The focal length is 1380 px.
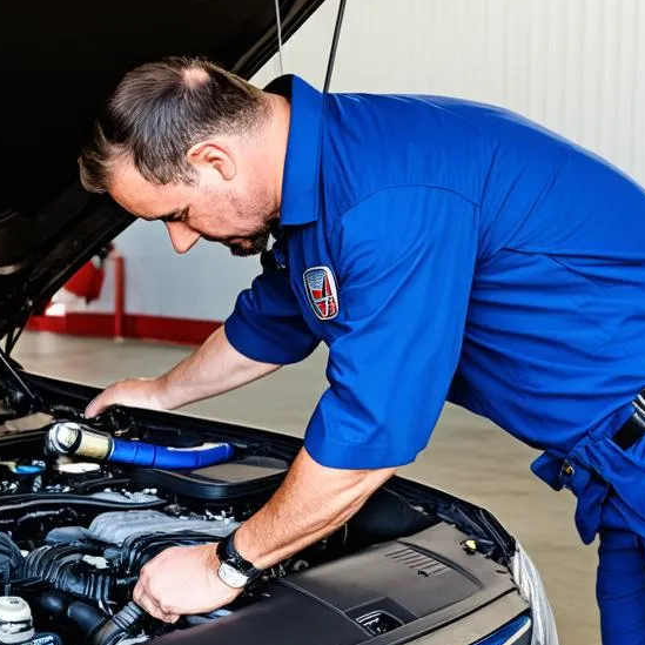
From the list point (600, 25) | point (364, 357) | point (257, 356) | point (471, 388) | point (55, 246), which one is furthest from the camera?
point (600, 25)

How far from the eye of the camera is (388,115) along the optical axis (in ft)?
6.38

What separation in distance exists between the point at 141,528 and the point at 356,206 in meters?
0.76

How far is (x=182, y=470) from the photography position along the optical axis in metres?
2.60

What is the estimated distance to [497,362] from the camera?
6.70 feet

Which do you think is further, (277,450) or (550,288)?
(277,450)

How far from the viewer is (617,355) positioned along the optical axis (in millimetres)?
1953

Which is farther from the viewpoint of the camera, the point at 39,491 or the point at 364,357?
the point at 39,491

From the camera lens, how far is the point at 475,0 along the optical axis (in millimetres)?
7715

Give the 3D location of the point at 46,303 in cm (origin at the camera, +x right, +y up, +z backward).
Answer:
(-65, 4, -327)

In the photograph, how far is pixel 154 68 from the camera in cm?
188

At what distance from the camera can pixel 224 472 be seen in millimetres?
2583

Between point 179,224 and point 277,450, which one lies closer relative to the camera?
point 179,224

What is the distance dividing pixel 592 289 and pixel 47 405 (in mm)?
1411

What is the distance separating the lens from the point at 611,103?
677cm

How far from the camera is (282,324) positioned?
2486mm

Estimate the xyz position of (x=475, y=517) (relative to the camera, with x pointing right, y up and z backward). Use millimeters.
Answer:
(264, -337, -2372)

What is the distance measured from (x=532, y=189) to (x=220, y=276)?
808 centimetres

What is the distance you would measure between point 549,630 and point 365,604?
14.2 inches

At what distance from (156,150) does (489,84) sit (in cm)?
600

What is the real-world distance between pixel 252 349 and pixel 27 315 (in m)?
0.89

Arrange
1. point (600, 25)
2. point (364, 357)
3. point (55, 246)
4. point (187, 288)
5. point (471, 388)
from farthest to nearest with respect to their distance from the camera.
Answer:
point (187, 288) > point (600, 25) > point (55, 246) > point (471, 388) > point (364, 357)

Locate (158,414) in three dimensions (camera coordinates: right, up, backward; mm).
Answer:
(-347, -194, -2926)
